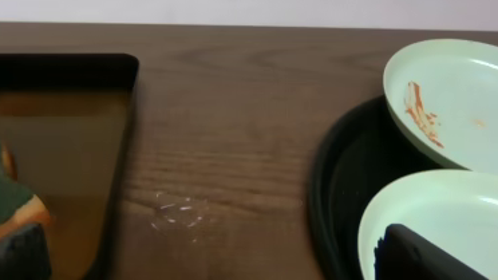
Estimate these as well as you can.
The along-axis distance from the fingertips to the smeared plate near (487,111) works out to 28.2 centimetres.
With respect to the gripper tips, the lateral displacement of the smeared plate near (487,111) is 25.4 centimetres to the right.
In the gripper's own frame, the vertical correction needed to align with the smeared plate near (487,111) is 11.9 centimetres down.
